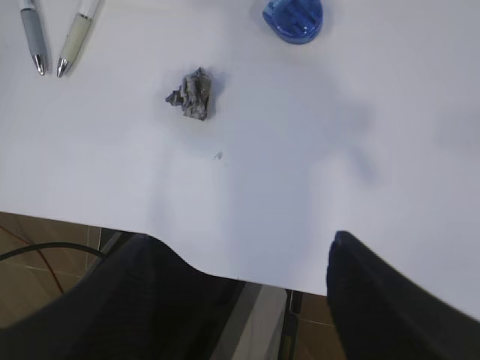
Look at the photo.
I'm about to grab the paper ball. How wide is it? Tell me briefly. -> The paper ball: about 0.036 meters.
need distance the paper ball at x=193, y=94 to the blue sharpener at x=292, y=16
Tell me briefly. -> approx 0.090 meters
